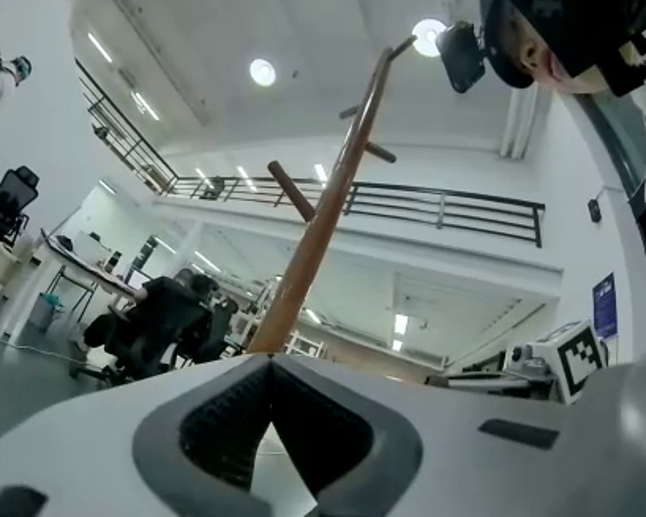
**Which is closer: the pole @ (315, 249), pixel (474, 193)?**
the pole @ (315, 249)

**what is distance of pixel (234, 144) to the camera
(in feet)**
Roughly 21.2 feet from the viewpoint.

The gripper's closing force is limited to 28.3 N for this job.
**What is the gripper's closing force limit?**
The closing force limit is 28.3 N.

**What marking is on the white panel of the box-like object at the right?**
A black and white square-grid marker

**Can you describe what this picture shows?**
A gripper's dark jaws are in front of a brown wooden stand with pegs, inside a bright white office or lab with an upper-level railing and a person leaning in at the top right.

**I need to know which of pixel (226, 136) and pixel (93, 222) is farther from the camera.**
It's pixel (226, 136).

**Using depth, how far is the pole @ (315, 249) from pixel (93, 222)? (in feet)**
About 25.5 feet.

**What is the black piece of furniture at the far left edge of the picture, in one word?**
Chair

